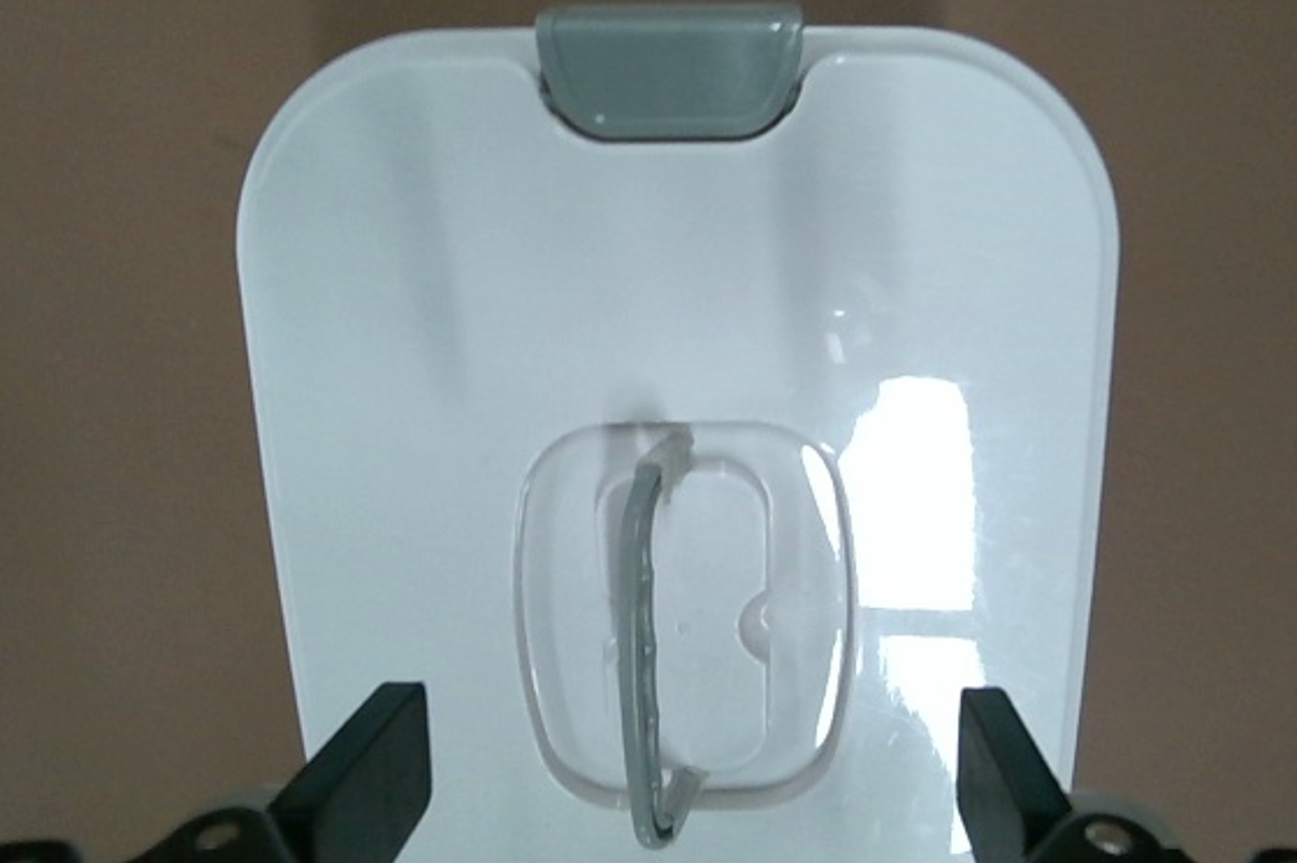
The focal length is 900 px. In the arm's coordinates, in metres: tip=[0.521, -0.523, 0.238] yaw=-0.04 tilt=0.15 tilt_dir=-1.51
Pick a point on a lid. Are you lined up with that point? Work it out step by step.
Lid: at (683, 448)
Spot straight below the gripper: (707, 539)
Error right in the image: about -0.006 m
Error up in the image: about 0.027 m
Image right, in the arm's axes = (cos(yaw), sin(yaw)) = (cos(-0.04), sin(-0.04)) = (0.999, -0.040)
Image up, in the arm's axes = (-sin(yaw), cos(yaw)) = (0.040, 0.999)
Move = error right * image right + error up * image up = -0.006 * (0.999, -0.040) + 0.027 * (0.040, 0.999) = (-0.005, 0.027) m
New position = tip + move = (0.521, -0.523) + (-0.005, 0.027) = (0.516, -0.496) m
Distance to move = sqrt((-0.005)^2 + 0.027^2) = 0.027 m
Lined up (within 0.02 m)? 0.027 >= 0.02, so no
